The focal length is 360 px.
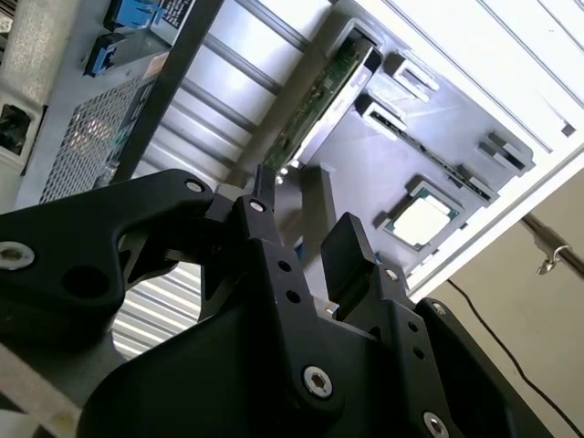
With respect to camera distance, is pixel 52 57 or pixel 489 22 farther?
pixel 489 22

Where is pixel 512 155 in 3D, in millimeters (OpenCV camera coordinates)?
(180, -51, 291)

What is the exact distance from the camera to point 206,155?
32.5cm

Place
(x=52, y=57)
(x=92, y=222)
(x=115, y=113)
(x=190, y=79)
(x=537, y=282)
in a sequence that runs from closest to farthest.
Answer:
(x=92, y=222)
(x=52, y=57)
(x=115, y=113)
(x=190, y=79)
(x=537, y=282)

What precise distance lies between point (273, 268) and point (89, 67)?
123mm

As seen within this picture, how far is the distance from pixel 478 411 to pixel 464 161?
10.83 inches

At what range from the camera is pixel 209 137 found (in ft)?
1.038

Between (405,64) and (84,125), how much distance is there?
8.30 inches

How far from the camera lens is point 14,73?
12.7 centimetres

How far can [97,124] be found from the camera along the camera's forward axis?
20.3 cm

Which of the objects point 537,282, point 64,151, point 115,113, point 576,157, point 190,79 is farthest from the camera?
point 537,282

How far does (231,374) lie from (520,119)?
33.7cm

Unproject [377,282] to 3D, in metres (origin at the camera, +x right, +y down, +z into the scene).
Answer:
(0.028, 0.021, 0.116)

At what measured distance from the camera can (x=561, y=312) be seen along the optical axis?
1.583 m

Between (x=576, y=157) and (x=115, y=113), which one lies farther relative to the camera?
(x=576, y=157)

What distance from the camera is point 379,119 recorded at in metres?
0.280

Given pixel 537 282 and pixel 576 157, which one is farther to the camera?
pixel 537 282

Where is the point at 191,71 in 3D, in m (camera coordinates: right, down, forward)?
(-0.080, -0.117, 0.287)

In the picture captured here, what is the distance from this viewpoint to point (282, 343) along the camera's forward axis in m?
0.065

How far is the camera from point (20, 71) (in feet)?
0.416

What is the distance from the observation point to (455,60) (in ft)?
0.920

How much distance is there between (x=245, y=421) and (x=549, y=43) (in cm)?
34.3

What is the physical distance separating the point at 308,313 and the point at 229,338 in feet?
0.055
